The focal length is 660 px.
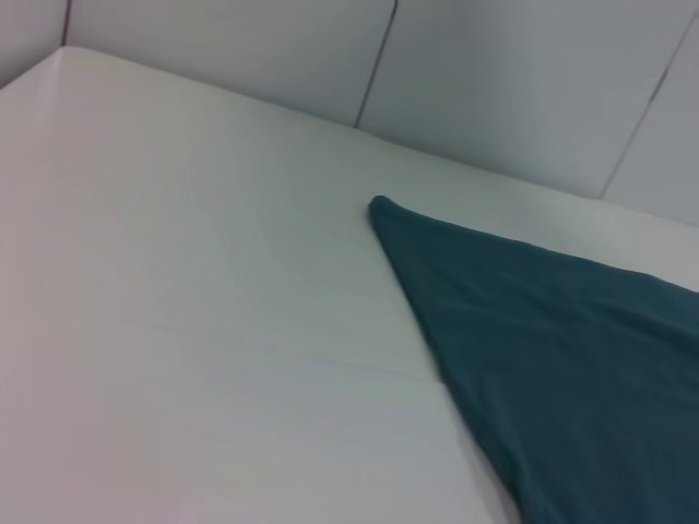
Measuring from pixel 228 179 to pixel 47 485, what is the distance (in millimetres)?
373

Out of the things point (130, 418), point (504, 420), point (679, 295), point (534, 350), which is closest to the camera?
point (130, 418)

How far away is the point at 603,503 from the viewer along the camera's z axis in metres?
0.340

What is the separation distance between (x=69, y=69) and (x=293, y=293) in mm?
449

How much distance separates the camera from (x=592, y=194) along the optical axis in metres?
1.000

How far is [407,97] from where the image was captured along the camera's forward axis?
0.907 meters

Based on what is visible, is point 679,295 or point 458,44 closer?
point 679,295

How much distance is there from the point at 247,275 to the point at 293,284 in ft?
0.104

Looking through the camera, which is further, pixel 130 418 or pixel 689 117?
pixel 689 117

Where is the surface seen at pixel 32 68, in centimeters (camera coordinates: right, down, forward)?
(-31.8, -20.4, 69.0)

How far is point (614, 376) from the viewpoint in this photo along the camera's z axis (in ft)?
1.571

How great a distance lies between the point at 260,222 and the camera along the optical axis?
0.524 meters

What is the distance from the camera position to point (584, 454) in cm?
37.5

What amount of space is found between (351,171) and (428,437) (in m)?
0.429

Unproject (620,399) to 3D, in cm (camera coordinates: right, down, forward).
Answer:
(18.7, 8.9, 45.1)

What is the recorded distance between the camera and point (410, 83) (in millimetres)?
899

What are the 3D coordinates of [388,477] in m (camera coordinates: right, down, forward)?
(0.021, 0.098, 0.309)

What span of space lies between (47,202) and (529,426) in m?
0.333

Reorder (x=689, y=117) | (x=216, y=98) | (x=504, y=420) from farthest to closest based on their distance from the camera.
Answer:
(x=689, y=117) → (x=216, y=98) → (x=504, y=420)

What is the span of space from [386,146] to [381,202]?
0.921ft

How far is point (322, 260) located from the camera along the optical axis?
0.496m

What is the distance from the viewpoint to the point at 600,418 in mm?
417

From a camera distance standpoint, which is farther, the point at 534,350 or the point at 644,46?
the point at 644,46
